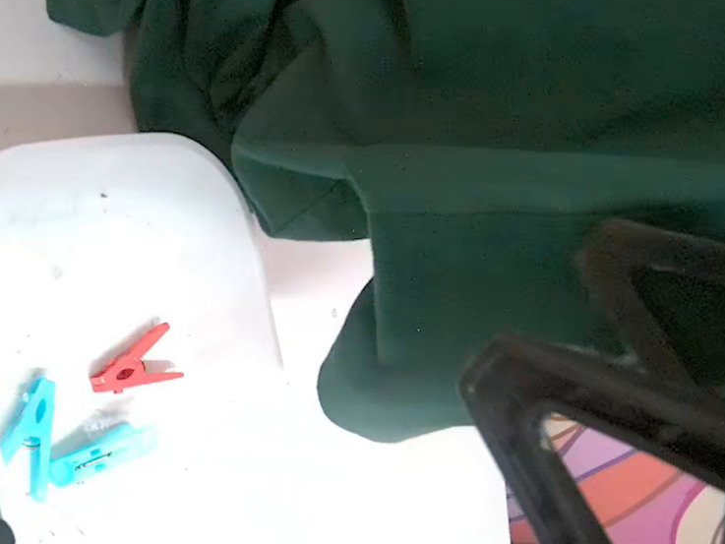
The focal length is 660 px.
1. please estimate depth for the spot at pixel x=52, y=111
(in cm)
33.0 centimeters, roughly.
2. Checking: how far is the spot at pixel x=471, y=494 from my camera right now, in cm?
Around 59.8 centimeters.
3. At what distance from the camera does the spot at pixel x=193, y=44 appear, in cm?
It's about 36.5 centimeters away.
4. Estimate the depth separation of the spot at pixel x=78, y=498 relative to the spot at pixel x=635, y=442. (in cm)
The spot at pixel x=78, y=498 is 16.0 centimeters farther back.
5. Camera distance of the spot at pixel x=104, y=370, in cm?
I'd say 32.1 centimeters.
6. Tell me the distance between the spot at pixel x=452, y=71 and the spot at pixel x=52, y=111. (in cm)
Straight line: 19.3 centimeters.
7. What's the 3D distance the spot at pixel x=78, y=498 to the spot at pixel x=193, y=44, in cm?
I get 23.4 centimeters.
